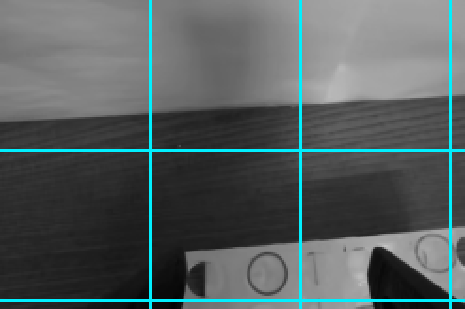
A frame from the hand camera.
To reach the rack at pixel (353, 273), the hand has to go right.
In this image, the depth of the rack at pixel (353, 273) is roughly 159 mm.
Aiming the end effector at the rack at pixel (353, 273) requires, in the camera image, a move down.
